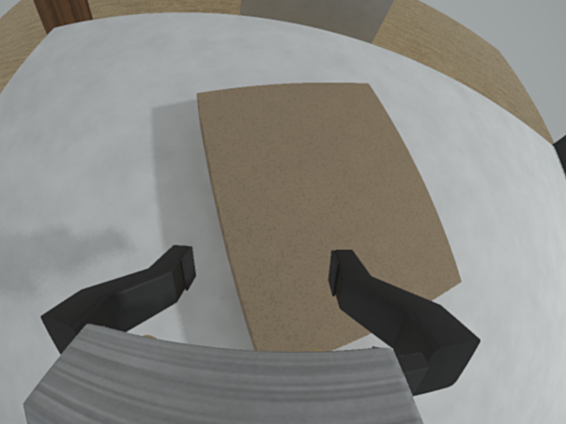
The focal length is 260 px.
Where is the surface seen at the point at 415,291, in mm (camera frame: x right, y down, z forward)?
(114, 68, 196)

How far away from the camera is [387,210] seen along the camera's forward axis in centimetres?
21.9

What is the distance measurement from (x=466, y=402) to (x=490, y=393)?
59 millimetres

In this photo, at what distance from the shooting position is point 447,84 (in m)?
0.425

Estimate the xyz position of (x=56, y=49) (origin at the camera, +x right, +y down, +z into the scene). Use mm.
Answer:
(-420, -305, 281)

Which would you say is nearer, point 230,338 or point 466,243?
point 230,338

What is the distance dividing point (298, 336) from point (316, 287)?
38mm

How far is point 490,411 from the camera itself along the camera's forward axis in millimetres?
204

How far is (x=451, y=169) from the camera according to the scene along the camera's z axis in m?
0.327

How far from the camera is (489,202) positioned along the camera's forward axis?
0.326 m

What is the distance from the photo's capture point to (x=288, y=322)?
170 mm

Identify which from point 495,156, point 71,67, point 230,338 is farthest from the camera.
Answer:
point 495,156

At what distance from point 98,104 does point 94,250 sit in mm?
194

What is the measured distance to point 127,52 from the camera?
29.7cm

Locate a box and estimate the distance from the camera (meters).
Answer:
[314, 202], 0.207 meters

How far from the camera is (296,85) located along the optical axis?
0.830ft

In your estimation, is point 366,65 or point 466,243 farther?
point 366,65

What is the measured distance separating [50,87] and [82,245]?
0.926 feet
